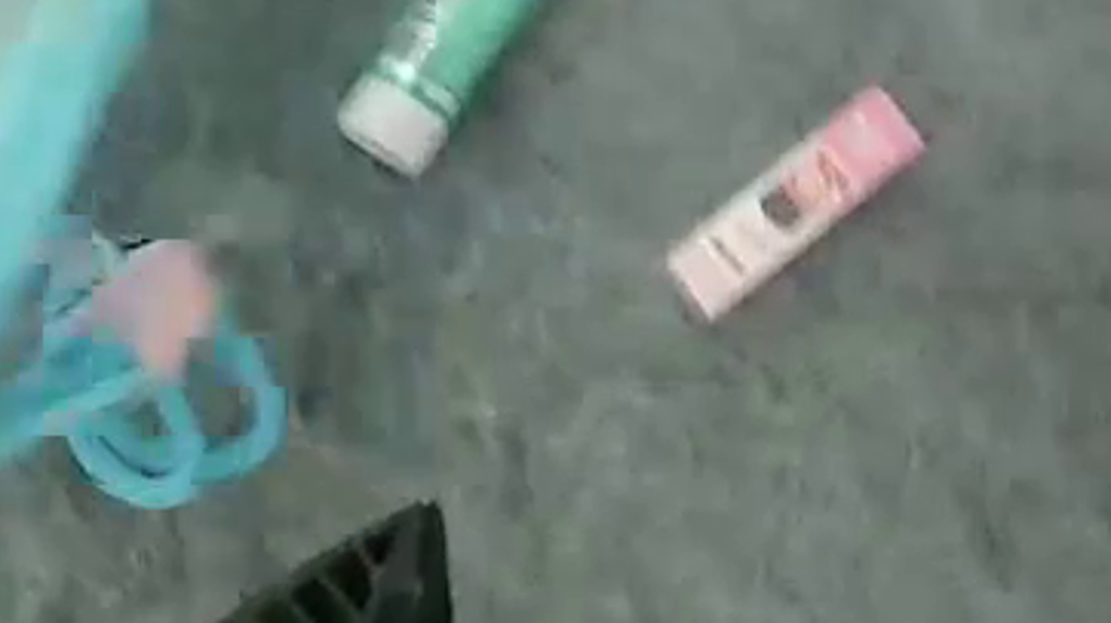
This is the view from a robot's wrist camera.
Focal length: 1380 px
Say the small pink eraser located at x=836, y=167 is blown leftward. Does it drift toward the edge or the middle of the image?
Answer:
the middle
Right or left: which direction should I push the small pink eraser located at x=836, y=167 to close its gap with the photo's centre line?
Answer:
left
